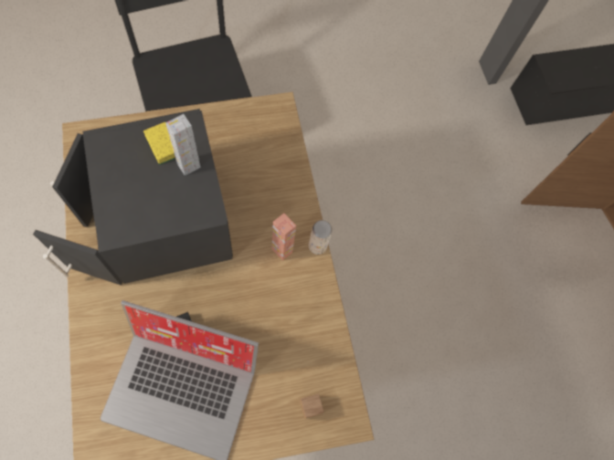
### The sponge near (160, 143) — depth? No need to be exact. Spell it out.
one hundred thirty-three centimetres

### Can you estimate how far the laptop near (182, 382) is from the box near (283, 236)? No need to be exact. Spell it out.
forty-six centimetres

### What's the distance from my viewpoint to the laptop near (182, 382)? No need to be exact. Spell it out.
one hundred thirty-seven centimetres

